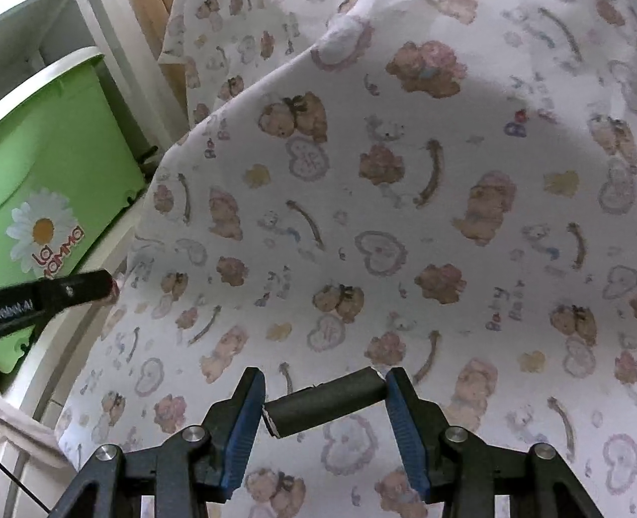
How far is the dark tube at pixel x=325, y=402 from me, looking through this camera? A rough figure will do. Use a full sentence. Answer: The distance from the camera to the dark tube at pixel x=325, y=402 is 10 centimetres.
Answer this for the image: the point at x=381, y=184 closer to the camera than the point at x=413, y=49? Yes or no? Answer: No
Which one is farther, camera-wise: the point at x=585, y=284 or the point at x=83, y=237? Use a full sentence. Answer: Of the point at x=585, y=284 and the point at x=83, y=237, the one farther from the camera is the point at x=83, y=237.
